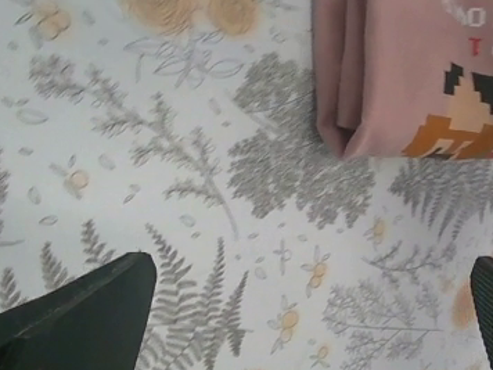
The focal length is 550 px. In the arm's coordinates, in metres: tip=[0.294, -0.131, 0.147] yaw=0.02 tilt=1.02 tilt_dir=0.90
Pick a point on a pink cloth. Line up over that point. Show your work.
Pink cloth: pixel (445, 54)
Where the gripper would land: (98, 208)
Gap right in the picture ~ 0.200 m
Gap up in the picture ~ 0.078 m
Picture right, in the arm's axes = (cos(yaw), sin(yaw)) = (cos(0.02), sin(0.02)) = (1.000, 0.020)
Picture up, in the arm's axes = (-sin(yaw), cos(yaw)) = (-0.020, 1.000)
Move = gap right * picture right + gap up * picture up = 0.200 * (1.000, 0.020) + 0.078 * (-0.020, 1.000) = (0.198, 0.082) m
Target = tip + move = (0.294, -0.131) + (0.198, 0.082) = (0.492, -0.049) m
Distance to move = sqrt(0.198**2 + 0.082**2) = 0.214 m
Lined up before moving (within 0.02 m)? 0.214 >= 0.02, so no
